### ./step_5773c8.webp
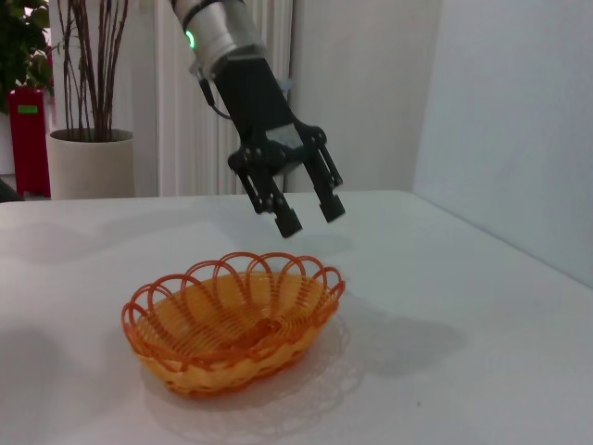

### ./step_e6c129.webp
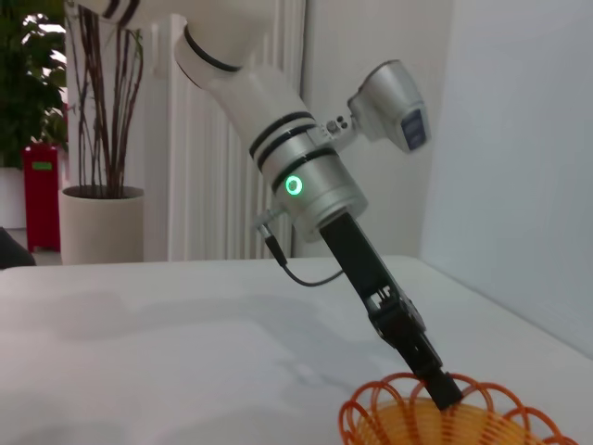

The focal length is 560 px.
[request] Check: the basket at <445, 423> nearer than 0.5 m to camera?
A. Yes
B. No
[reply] A. Yes
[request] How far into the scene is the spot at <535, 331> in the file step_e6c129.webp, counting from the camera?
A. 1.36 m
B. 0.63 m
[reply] B. 0.63 m
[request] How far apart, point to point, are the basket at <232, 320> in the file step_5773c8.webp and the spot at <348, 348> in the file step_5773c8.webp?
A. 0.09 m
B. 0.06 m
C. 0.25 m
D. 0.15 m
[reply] A. 0.09 m
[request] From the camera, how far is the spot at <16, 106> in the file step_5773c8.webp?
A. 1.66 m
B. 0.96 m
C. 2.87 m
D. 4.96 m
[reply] C. 2.87 m
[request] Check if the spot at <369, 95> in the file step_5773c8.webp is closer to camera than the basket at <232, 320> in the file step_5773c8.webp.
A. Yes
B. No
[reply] B. No
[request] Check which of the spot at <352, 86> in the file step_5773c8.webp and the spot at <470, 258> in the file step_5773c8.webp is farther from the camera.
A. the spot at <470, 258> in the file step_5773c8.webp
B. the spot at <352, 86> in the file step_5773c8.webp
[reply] B. the spot at <352, 86> in the file step_5773c8.webp
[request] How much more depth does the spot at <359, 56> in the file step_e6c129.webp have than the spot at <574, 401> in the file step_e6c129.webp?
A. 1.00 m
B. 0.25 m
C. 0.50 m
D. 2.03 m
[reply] A. 1.00 m
